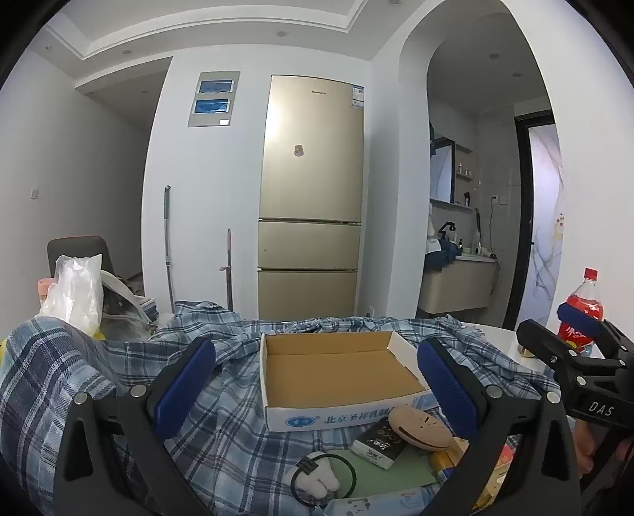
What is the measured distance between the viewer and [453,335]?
42.6cm

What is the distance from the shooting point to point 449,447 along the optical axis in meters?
0.166

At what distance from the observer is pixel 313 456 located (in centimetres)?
17.3

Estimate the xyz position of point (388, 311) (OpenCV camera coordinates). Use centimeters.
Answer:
(45.4, 27.6, 148.0)

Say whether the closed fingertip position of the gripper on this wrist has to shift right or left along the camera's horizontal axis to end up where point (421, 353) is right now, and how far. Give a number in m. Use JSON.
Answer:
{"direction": "right", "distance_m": 0.048}

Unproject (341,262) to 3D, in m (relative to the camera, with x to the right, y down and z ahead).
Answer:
(0.128, -0.026, 1.264)

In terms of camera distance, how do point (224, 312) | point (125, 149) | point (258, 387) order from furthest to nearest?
point (125, 149) → point (224, 312) → point (258, 387)

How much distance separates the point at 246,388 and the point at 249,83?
1935 mm

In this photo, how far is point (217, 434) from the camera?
188 millimetres

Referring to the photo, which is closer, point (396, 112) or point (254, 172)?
point (396, 112)

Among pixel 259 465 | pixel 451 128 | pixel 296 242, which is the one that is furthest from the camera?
pixel 451 128

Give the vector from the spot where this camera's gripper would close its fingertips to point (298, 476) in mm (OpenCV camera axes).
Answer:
(-16, 145, 22)

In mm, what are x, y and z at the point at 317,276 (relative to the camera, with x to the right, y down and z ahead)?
(5, 43, 1253)

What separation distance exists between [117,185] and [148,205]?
5.744 ft

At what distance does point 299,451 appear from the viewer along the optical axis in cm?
20.1

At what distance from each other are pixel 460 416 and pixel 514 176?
2369 mm

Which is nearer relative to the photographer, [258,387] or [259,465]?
[259,465]

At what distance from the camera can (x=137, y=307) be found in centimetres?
34.3

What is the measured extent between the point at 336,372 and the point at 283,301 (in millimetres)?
911

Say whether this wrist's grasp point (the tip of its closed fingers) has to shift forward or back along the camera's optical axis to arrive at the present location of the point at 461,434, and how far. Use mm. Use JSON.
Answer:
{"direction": "back", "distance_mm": 72}

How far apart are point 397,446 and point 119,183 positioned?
366.5 centimetres

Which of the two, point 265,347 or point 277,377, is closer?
point 277,377

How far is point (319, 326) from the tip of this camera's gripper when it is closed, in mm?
358

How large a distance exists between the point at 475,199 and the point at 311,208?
1.775 metres

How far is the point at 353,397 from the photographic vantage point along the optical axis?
0.968ft

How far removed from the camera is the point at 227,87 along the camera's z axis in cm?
136.0

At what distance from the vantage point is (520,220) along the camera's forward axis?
149.8cm
